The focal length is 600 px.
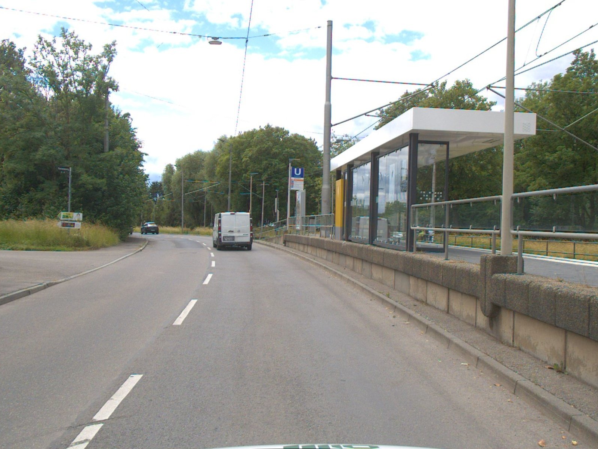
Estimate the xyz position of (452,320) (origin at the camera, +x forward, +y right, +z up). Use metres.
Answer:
(8.68, 2.21, -1.31)

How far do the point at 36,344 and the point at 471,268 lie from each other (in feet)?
19.1

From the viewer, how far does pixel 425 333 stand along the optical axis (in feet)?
27.8

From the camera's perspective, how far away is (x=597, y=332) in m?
5.03

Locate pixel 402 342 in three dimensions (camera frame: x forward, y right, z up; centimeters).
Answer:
(779, 134, -146)

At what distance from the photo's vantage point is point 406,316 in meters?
9.87

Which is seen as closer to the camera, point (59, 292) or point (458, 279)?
point (458, 279)

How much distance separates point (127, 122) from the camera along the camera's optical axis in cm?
4182

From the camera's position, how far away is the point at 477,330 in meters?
7.85

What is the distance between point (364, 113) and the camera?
83.5 ft

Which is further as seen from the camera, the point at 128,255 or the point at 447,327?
the point at 128,255

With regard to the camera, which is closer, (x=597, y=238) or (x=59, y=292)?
(x=597, y=238)

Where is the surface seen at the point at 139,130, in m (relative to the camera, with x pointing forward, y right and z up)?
(49.27, -13.04, 7.34)

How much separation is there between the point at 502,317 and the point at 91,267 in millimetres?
15335

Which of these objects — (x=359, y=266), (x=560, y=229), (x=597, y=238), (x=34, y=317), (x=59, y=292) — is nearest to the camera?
(x=597, y=238)

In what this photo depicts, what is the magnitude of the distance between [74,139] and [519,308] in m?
35.1

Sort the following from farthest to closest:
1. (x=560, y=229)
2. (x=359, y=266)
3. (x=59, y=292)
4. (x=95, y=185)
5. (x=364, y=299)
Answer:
(x=95, y=185)
(x=359, y=266)
(x=59, y=292)
(x=364, y=299)
(x=560, y=229)

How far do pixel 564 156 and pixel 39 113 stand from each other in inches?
1311

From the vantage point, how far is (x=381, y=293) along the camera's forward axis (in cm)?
1215

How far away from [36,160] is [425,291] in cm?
3058

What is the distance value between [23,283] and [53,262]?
7.66 m

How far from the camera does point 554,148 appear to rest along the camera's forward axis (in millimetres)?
41763

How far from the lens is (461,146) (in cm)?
1378
